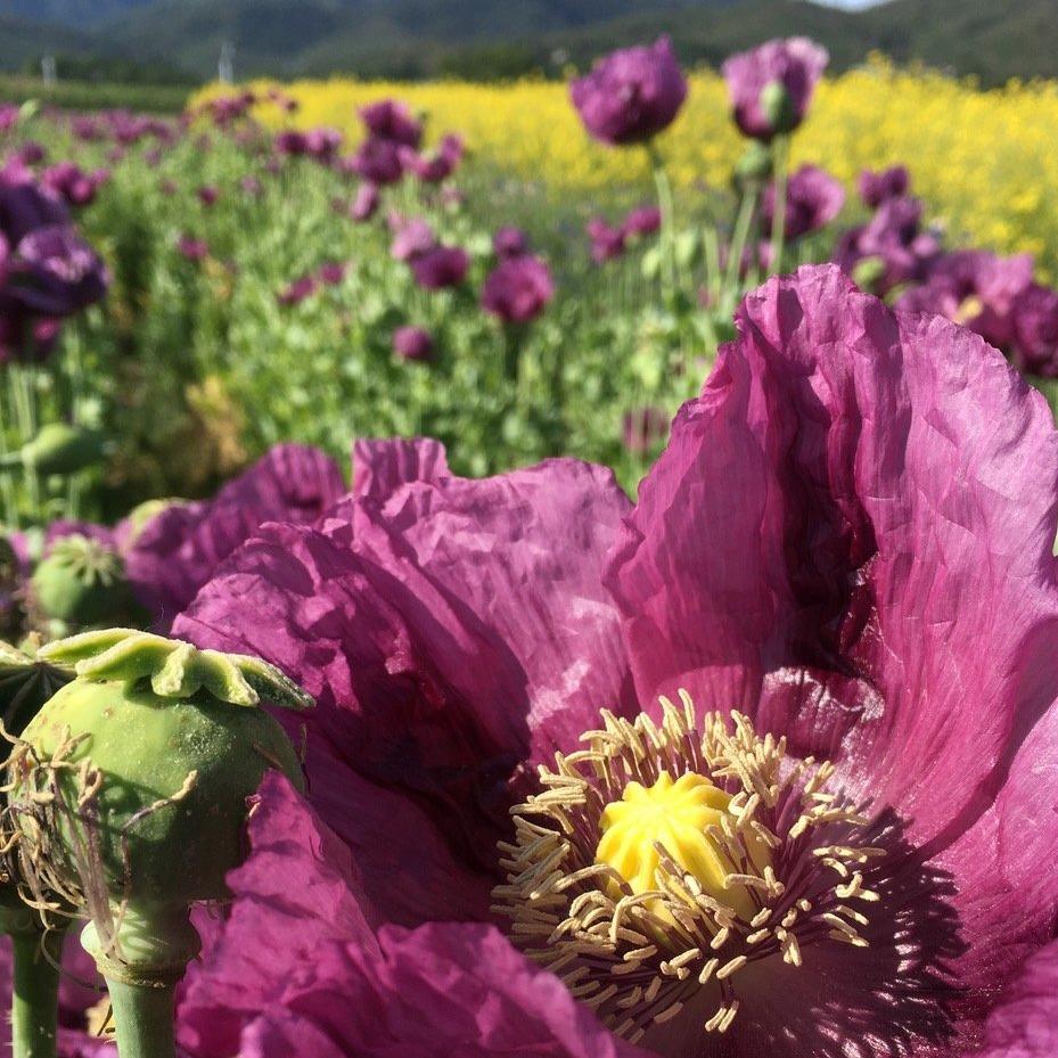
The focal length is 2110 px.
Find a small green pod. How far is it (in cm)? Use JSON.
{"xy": [146, 789], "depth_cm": 22.4}
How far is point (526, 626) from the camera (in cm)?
30.4
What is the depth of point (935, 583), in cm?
27.8
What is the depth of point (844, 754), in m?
0.309
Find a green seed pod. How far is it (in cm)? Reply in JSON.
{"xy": [81, 582], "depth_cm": 50.0}
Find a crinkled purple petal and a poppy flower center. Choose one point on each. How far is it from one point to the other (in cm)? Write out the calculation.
Crinkled purple petal: at (437, 648), depth ≈ 29.6 cm
Poppy flower center: at (681, 866), depth ≈ 27.3 cm
Offset across the image ≈ 4.2 cm
Depth offset = 29.6 - 27.3 = 2.3 cm
Distance = sqrt(offset across the image^2 + depth offset^2) = sqrt(4.2^2 + 2.3^2) = 4.8 cm
